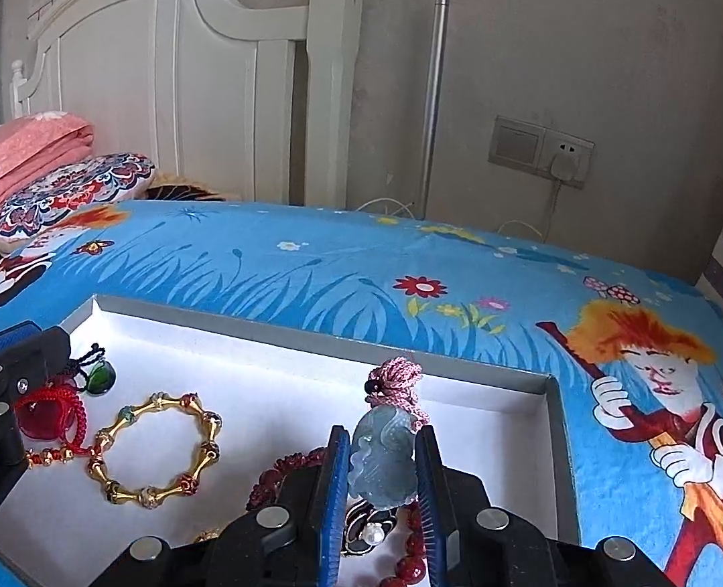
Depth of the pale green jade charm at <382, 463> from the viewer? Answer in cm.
Looks like 11.8 cm.
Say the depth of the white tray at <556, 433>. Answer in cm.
It's roughly 17.2 cm from the lens.
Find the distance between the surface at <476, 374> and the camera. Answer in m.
The depth is 0.205 m.
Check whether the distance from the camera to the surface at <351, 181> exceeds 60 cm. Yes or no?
Yes
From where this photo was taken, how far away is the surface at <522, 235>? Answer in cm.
Somewhere near 72.8 cm.
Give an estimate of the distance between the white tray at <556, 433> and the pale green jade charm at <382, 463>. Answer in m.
approx 0.102 m
